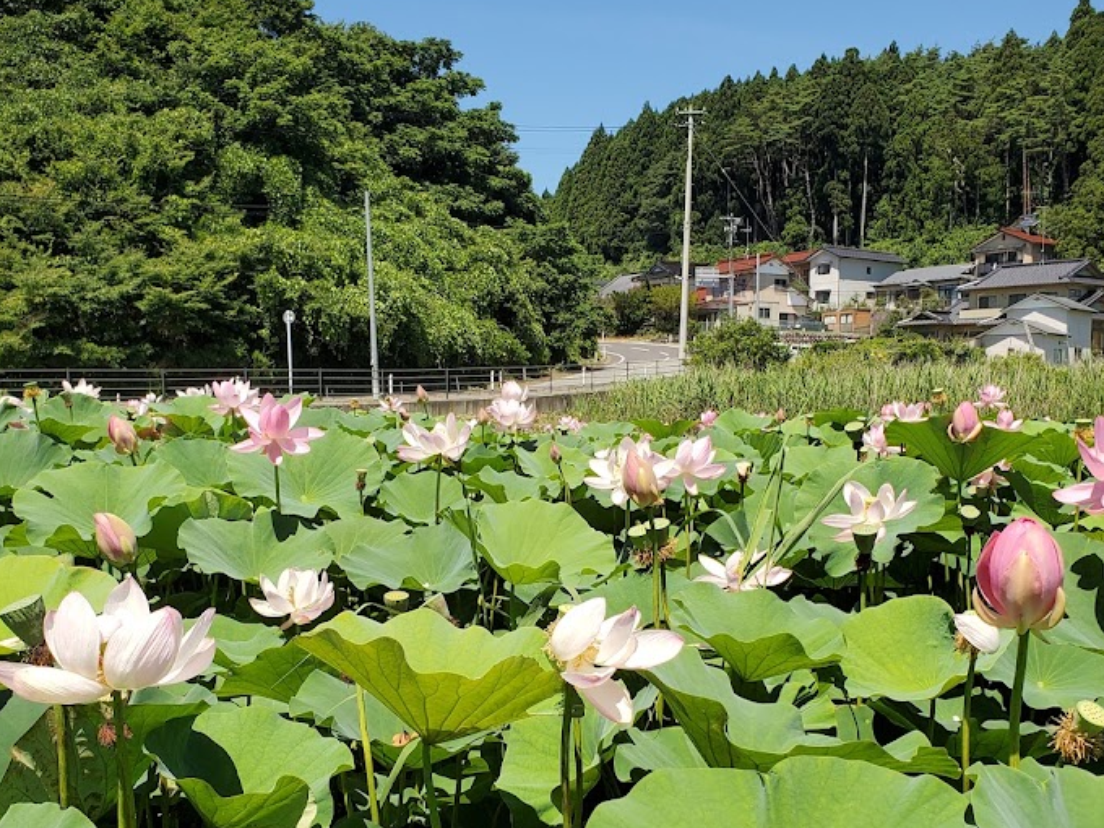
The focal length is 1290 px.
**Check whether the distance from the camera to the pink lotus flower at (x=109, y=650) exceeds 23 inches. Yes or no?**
yes

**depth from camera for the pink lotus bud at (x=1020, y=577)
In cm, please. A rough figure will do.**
153 centimeters from the camera.

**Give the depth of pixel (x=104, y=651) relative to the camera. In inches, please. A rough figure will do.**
55 inches from the camera.

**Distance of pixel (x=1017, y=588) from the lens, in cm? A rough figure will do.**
Maybe 154 centimeters.

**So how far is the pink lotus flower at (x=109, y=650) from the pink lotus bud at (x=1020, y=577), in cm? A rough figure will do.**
Estimated: 104 centimeters.

